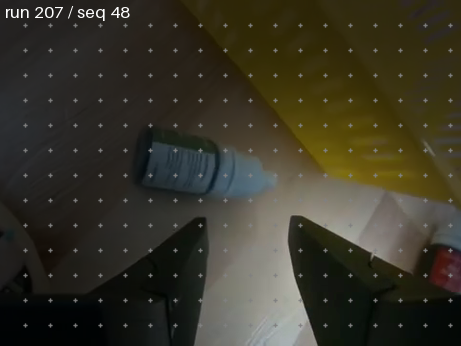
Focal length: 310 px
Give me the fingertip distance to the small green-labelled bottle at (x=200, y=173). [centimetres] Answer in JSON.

{"estimate_cm": 3.0}

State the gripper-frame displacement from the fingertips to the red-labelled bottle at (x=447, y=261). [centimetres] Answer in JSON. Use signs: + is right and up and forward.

{"right_cm": 9.2, "up_cm": -3.0, "forward_cm": 2.3}

